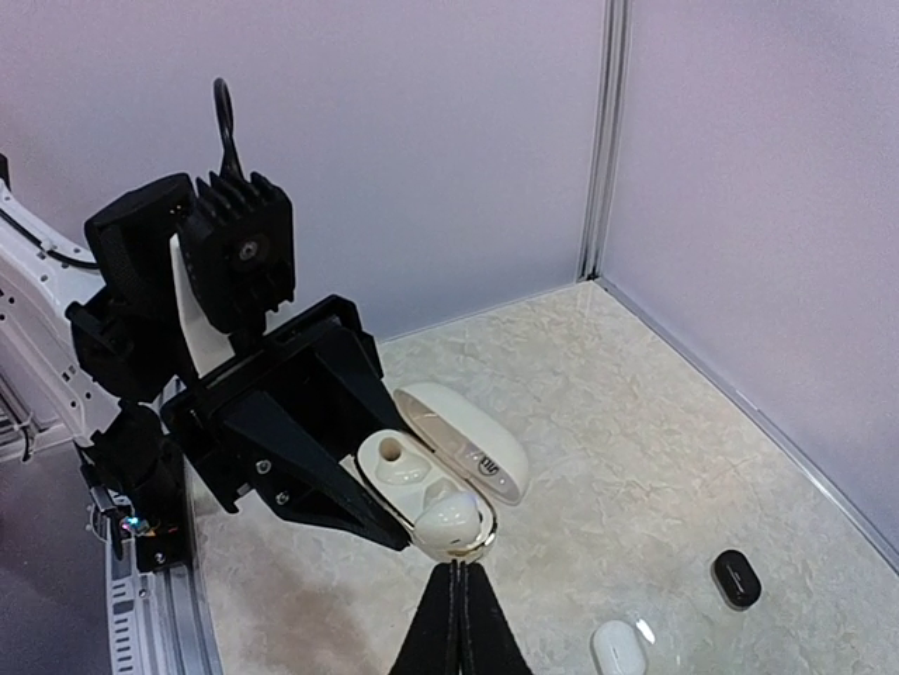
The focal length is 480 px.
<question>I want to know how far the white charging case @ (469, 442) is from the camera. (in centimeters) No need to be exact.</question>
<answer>14 cm</answer>
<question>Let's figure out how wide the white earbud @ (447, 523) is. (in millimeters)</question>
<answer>17 mm</answer>
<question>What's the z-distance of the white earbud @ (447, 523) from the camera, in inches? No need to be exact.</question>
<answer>5 in</answer>
